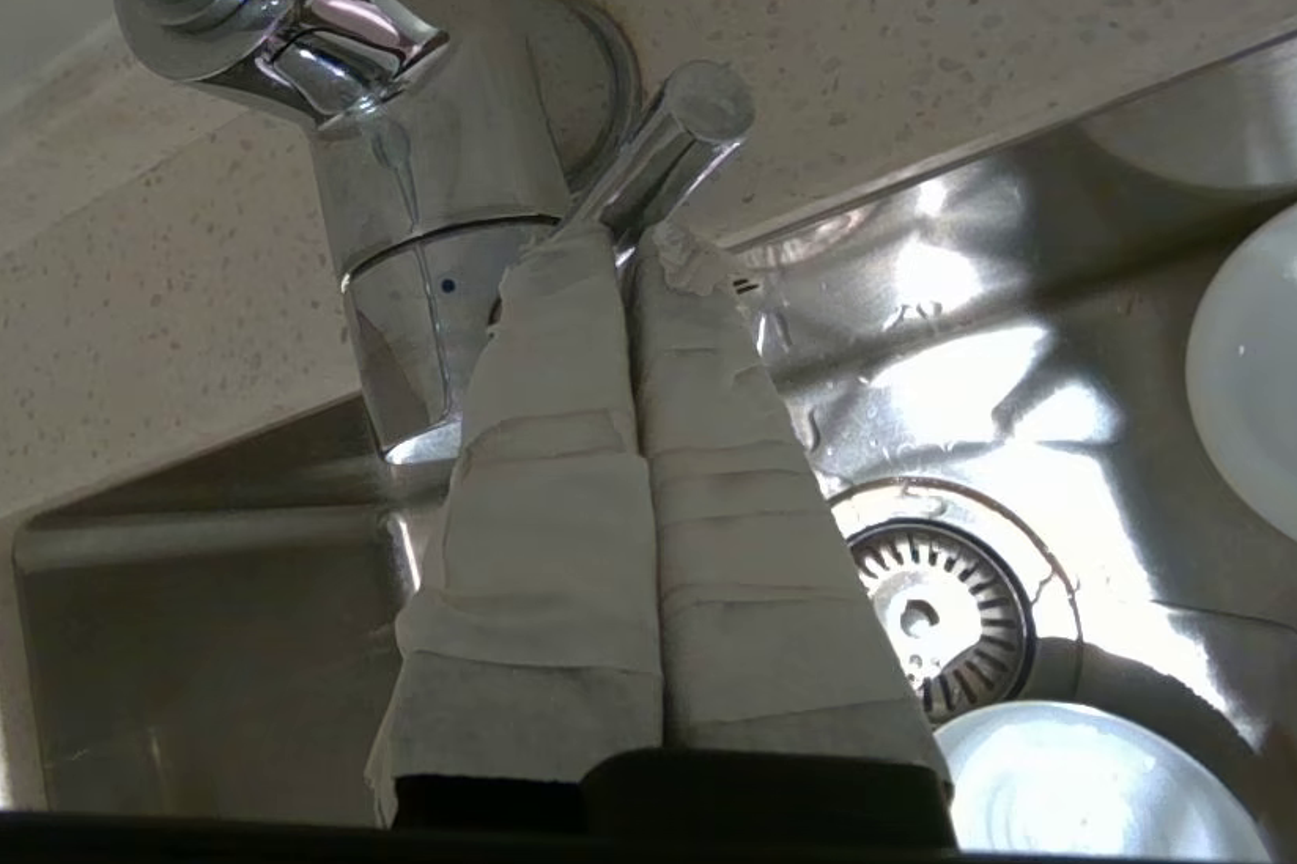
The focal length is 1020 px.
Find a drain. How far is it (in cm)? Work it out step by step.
Pixel: (949, 605)
Endpoints: (910, 521), (996, 701)
Apparent size = √((996 − 910)² + (701 − 521)²) = 199 px
Actual size ≈ 7.5 cm
Depth = focal length × actual size / apparent size = 1020 × 7.5 / 199 = 38.4 cm
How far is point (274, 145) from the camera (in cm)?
30.2
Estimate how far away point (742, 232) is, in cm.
24.0
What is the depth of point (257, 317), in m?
0.30
